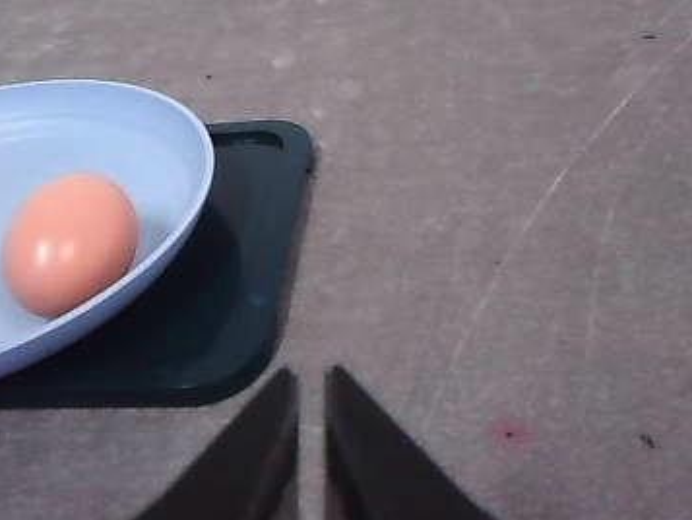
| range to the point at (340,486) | 0.097 m |
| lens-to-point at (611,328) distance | 0.289 m |
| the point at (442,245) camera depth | 0.331 m |
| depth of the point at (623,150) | 0.367 m |
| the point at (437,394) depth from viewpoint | 0.275 m |
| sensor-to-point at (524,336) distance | 0.291 m |
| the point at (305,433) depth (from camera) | 0.110 m |
